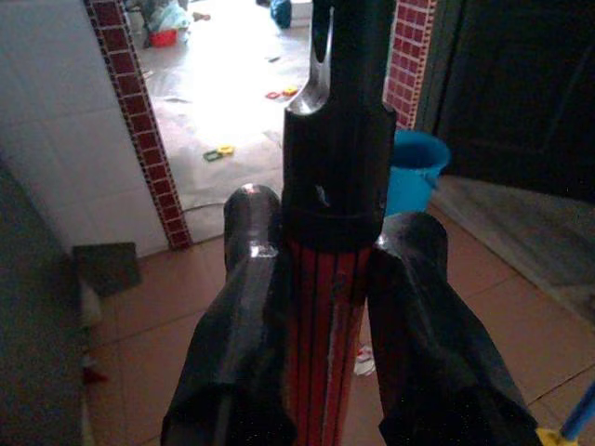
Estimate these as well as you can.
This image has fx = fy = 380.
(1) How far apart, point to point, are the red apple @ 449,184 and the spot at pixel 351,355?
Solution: This photo doesn't show any red apple.
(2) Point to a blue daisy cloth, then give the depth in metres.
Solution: I can't see the blue daisy cloth here.
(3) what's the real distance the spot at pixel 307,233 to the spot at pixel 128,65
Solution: 0.919 metres
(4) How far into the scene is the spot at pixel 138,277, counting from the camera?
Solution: 1.079 metres
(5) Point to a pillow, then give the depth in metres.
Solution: The camera can't see the pillow from here.
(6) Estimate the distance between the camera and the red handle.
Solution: 0.096 metres
